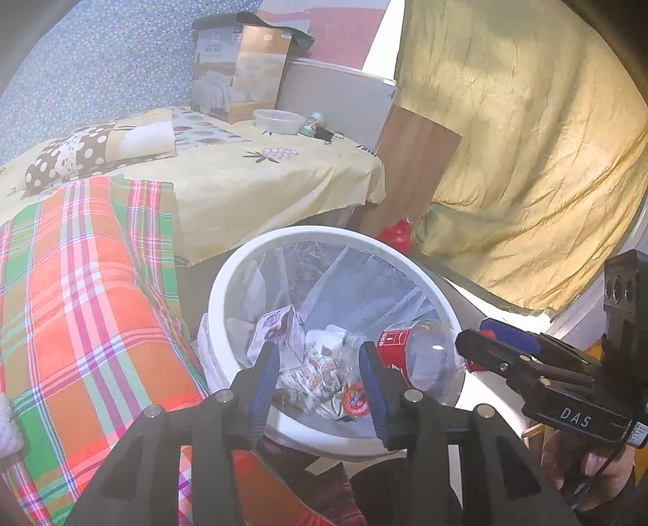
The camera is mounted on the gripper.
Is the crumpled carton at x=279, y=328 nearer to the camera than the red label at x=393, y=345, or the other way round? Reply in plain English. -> Between the red label at x=393, y=345 and the crumpled carton at x=279, y=328, the one more in the foreground is the red label.
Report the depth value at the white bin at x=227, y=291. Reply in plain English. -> As far as I can tell, the white bin at x=227, y=291 is 7.4 inches from the camera.
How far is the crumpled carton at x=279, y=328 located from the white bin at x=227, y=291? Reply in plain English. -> Taking depth into account, the crumpled carton at x=279, y=328 and the white bin at x=227, y=291 are 3.5 inches apart.
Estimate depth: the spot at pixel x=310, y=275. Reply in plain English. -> The z-distance from the camera to the spot at pixel x=310, y=275 is 12.6 inches.
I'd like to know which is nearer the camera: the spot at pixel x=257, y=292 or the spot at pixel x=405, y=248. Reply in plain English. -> Looking at the spot at pixel x=257, y=292 and the spot at pixel x=405, y=248, the camera sits closer to the spot at pixel x=257, y=292.
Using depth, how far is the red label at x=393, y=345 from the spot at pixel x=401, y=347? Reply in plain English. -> The estimated distance from the spot at pixel x=401, y=347 to the red label at x=393, y=345 is 0.3 inches.
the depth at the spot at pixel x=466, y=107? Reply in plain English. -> The photo places the spot at pixel x=466, y=107 at a depth of 24.8 inches.
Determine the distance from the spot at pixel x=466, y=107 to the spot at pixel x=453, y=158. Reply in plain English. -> A string stretched from the spot at pixel x=466, y=107 to the spot at pixel x=453, y=158 would measure 8.7 inches.
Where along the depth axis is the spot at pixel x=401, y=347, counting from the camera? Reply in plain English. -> Relative to the camera, the spot at pixel x=401, y=347 sits at a depth of 7.6 inches.
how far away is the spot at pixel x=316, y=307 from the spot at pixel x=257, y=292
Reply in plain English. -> The actual distance between the spot at pixel x=257, y=292 and the spot at pixel x=316, y=307 is close to 4.2 inches.
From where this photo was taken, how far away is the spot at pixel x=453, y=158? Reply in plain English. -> The spot at pixel x=453, y=158 sits 29.9 inches from the camera.
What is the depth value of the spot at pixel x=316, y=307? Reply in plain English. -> The spot at pixel x=316, y=307 is at a depth of 13.6 inches.
